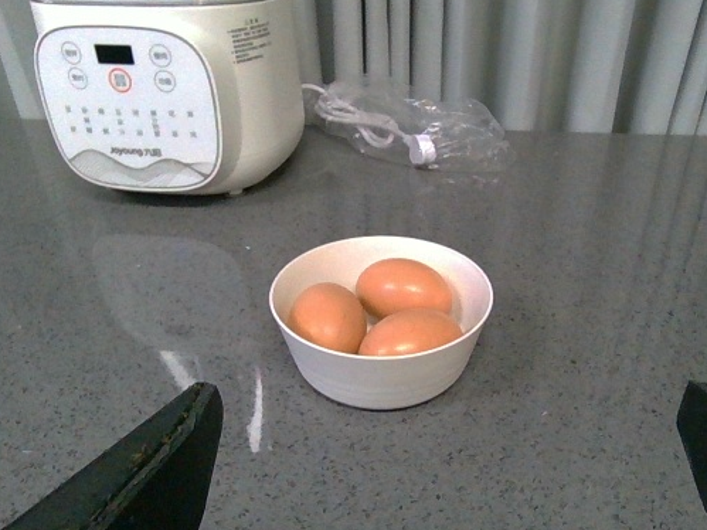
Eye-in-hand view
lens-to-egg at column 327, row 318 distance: 291 mm.
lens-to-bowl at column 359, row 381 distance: 269 mm.
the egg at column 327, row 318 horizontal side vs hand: Left.
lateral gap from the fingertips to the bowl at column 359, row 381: 25 mm left.
